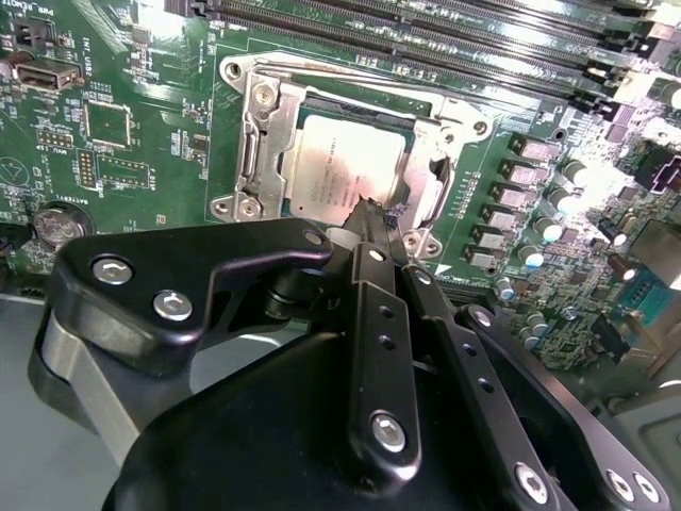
What's the range from the camera to the cpu cover at (259, 145)?
[a] 6 in
[b] 3 in
[c] 13 in
[d] 1 in
a

Which of the surface at (256, 40) and the surface at (679, 286) is at the greater distance from the camera?
[a] the surface at (679, 286)
[b] the surface at (256, 40)
a

How far away does the surface at (401, 305) sit from the point where this was shot?
[a] 2 in
[b] 4 in
b

Depth of the surface at (644, 336) from the viewer?
[a] 4 in
[b] 8 in
[c] 33 in
[d] 16 in
b

Which object, the surface at (32, 460) or the surface at (247, 300), has more distance to the camera?
[a] the surface at (247, 300)
[b] the surface at (32, 460)
b

What is the direct line distance between the surface at (60, 98) and the cpu cover at (259, 145)?
[a] 3 in
[b] 11 in
[c] 20 in
[d] 6 in
a

Guess how far the surface at (60, 98) is from the lens.
[a] 6 in
[b] 3 in
[c] 11 in
a

